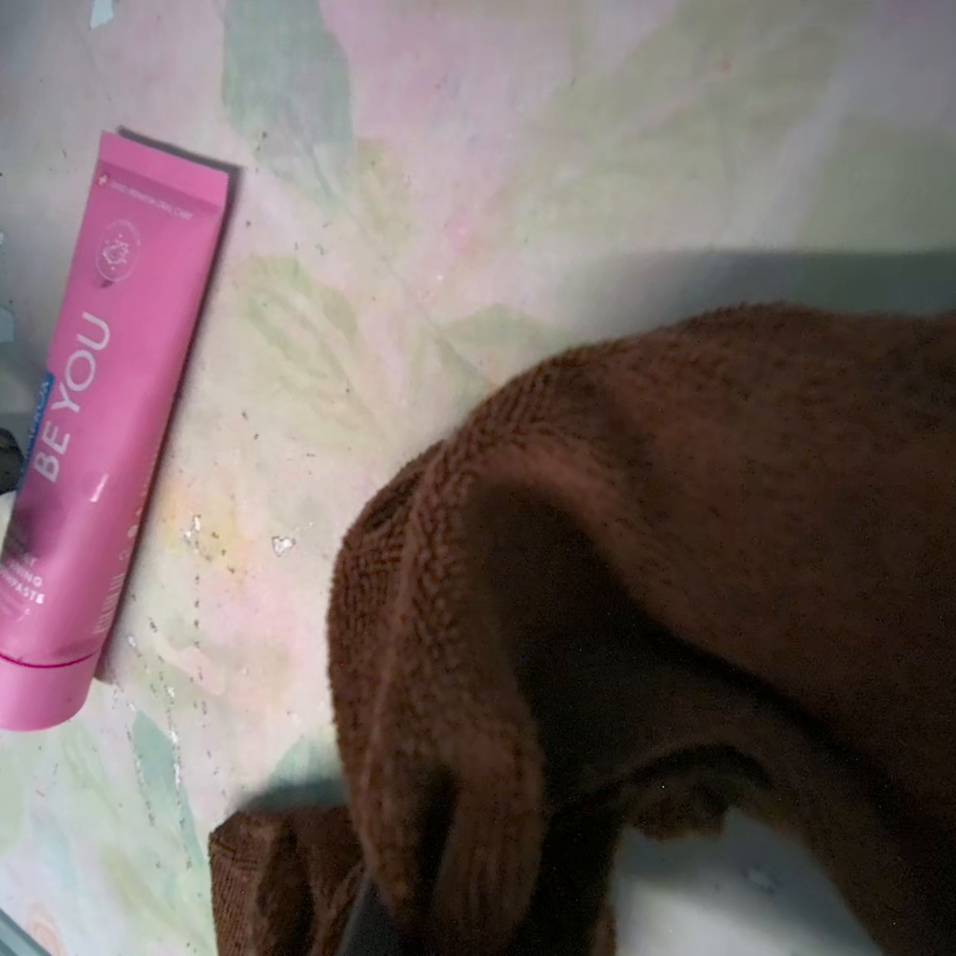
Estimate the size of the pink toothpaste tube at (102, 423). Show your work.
Real size: about 15.3 cm
Edges: (26, 730), (169, 154)
Size in the image = sqrt((169 - 26)^2 + (730 - 154)^2) = 593 px
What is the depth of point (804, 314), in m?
0.075
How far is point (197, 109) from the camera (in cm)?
13.2
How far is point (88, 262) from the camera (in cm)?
12.9
